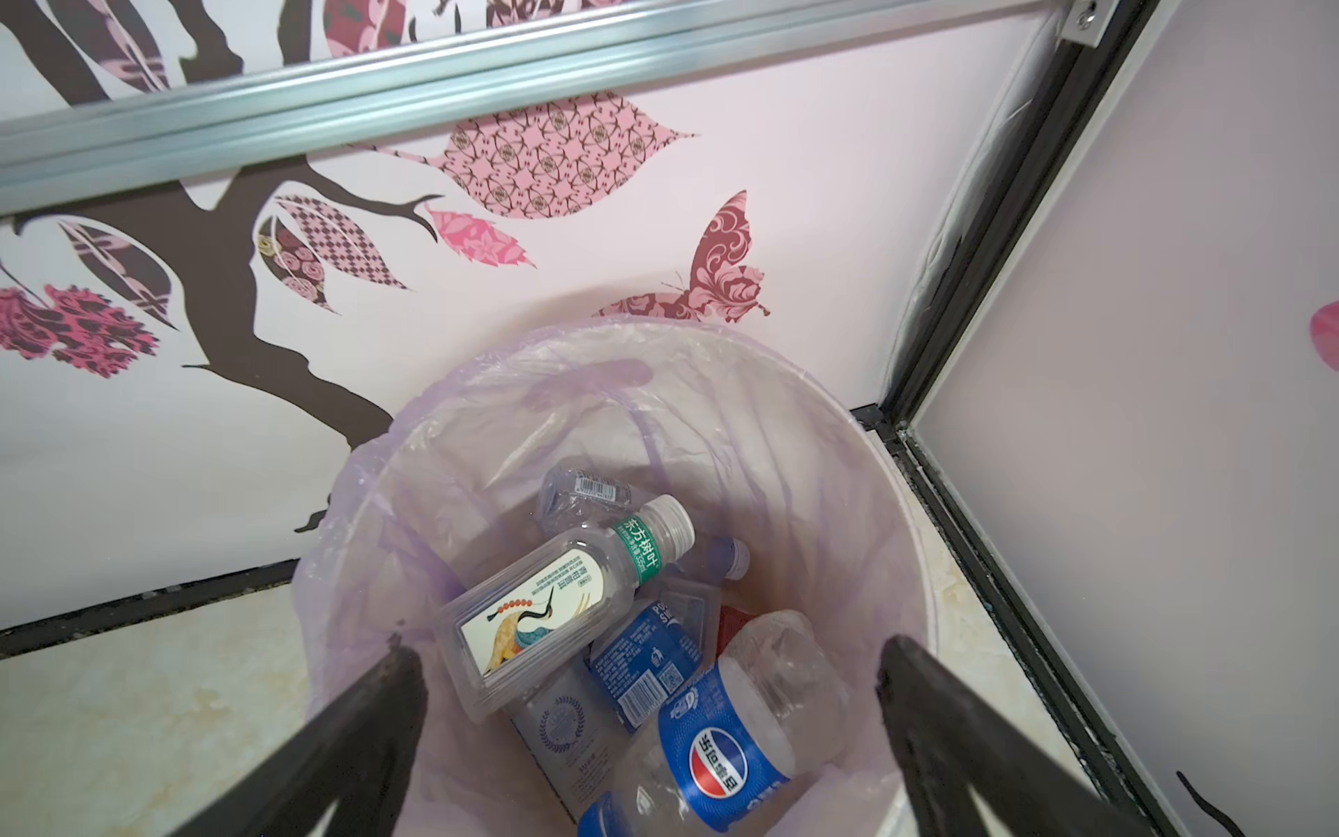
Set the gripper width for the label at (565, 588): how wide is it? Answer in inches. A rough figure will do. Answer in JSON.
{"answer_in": 1}
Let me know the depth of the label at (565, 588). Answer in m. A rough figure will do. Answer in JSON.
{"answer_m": 0.27}
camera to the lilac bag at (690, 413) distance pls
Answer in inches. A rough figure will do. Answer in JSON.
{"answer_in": 13}
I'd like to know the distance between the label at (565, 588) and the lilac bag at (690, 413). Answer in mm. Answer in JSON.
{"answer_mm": 133}
